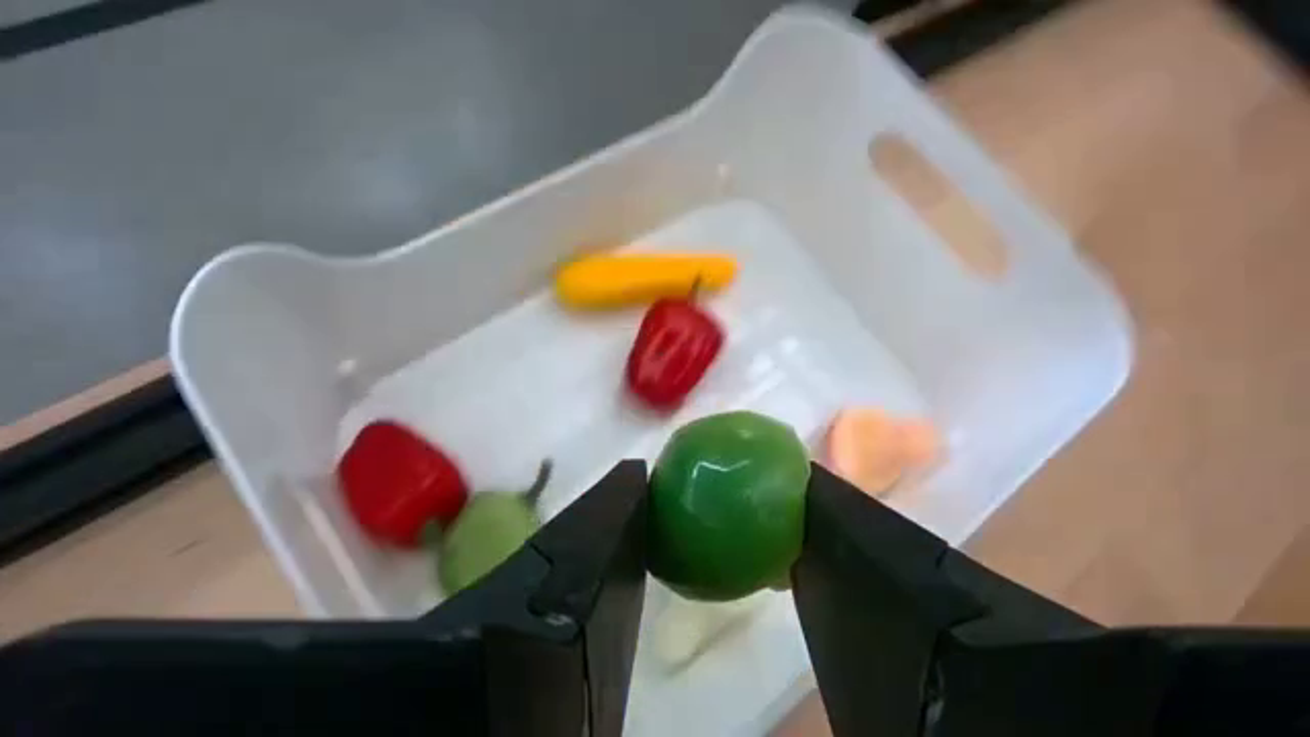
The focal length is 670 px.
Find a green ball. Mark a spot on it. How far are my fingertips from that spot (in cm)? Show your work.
Where the fingertips would meet: at (722, 491), depth ≈ 11.0 cm
Green ball: at (727, 502), depth ≈ 9.3 cm
Ahead = object depth − fingertip depth = 9.3 − 11.0 = -1.7 cm
Right of the fingertips ≈ -0.1 cm
Down from the fingertips ≈ -0.1 cm
Total distance = √(ahead² + right² + down²) = √((-1.7)² + (-0.1)² + (-0.1)²) = 1.7 cm
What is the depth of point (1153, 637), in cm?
3.7
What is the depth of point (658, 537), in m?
0.10
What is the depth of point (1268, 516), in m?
0.26
